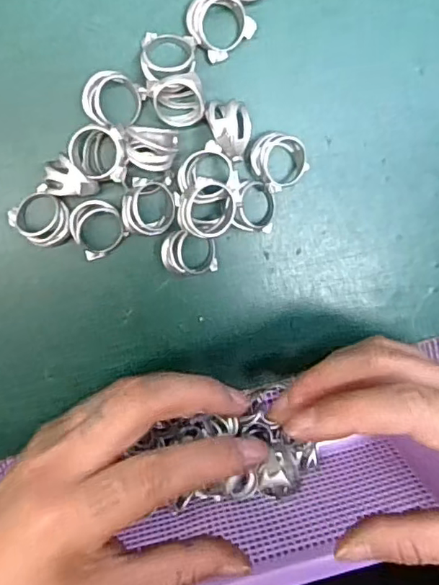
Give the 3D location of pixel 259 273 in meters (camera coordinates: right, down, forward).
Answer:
(0.018, -0.009, 0.252)

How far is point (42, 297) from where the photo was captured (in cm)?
24.2

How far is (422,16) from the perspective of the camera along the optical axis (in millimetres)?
238

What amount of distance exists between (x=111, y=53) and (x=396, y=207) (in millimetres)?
144

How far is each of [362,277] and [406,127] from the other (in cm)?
7.0

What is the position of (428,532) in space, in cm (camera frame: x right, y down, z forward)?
(7.1, 8.2, 19.9)

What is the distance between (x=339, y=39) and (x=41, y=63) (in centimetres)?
12.9

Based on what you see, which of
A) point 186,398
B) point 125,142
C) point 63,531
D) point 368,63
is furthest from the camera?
point 368,63

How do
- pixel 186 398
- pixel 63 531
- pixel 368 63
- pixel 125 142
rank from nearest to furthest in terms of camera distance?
pixel 63 531 → pixel 186 398 → pixel 125 142 → pixel 368 63

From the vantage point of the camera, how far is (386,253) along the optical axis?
0.256 m

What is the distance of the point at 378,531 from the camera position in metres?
0.202

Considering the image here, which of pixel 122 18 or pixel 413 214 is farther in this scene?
pixel 413 214

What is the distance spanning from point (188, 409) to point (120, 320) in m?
0.072

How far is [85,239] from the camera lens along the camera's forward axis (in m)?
0.240

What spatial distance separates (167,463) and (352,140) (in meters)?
0.159

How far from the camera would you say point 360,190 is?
250 mm

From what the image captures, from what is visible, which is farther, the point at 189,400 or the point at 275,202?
the point at 275,202

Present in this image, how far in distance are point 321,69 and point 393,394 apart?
0.143 meters

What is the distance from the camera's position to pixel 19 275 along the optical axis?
240 mm

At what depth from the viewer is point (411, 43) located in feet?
0.786

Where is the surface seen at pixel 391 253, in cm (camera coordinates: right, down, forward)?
(7.9, -1.8, 25.6)

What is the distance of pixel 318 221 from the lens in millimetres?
250

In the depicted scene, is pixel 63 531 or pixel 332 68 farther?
pixel 332 68
